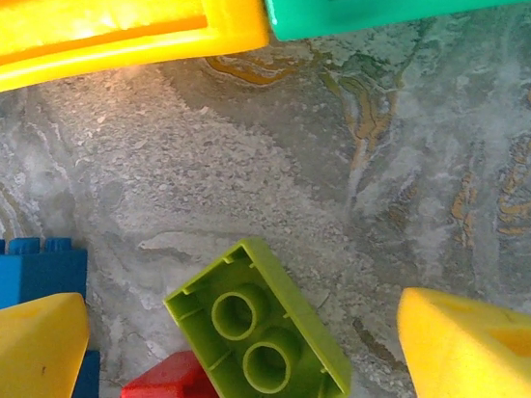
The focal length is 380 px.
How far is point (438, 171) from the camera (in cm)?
11.5
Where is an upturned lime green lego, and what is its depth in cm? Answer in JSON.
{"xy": [257, 320], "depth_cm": 10.5}
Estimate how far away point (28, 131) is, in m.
0.170
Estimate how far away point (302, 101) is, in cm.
13.1
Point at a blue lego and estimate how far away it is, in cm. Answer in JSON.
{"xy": [16, 278], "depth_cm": 12.2}
